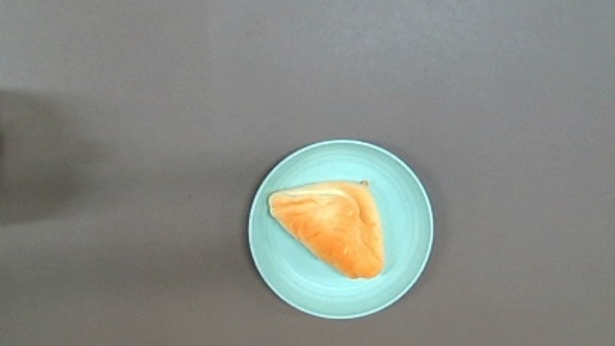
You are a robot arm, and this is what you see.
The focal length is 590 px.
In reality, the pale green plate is twenty centimetres wide.
